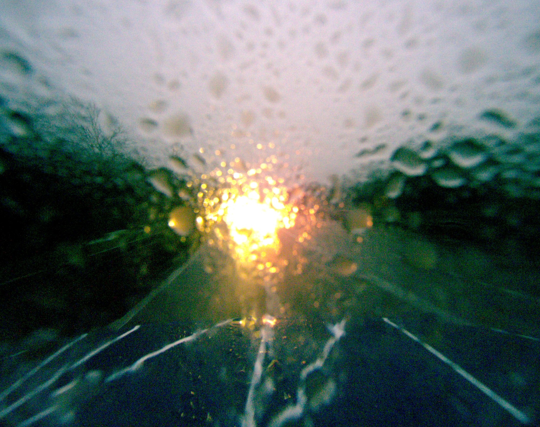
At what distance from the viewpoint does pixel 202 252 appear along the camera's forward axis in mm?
7904

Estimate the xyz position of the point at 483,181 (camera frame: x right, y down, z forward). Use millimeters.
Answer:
(31660, -4717, 32722)

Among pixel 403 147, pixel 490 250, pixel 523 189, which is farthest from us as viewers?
pixel 403 147

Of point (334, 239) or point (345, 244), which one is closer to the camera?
point (345, 244)

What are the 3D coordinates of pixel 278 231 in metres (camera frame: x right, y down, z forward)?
(0.50, 1.04, 13.43)

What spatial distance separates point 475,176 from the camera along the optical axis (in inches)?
1382

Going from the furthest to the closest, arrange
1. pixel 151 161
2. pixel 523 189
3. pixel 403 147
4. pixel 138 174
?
pixel 151 161, pixel 403 147, pixel 523 189, pixel 138 174

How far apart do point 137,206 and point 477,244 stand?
70.1 feet

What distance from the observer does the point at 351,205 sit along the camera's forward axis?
6954 centimetres

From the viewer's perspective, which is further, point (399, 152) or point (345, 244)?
point (399, 152)

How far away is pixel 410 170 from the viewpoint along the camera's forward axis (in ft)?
139

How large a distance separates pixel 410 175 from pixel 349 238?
41251mm

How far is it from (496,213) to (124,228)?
4511cm

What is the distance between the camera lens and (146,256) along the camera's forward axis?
648cm

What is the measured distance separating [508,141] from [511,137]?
4.34 metres

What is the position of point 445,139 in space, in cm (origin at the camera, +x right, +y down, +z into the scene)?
(2883, -1212, 3607)

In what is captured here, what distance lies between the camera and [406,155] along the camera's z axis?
142 feet

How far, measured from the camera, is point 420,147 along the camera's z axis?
42851 millimetres

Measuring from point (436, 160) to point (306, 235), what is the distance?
129ft

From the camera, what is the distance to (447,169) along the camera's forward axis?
130 feet

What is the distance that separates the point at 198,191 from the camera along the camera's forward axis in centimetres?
4571

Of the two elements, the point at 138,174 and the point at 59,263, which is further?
the point at 138,174

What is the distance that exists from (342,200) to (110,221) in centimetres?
6874
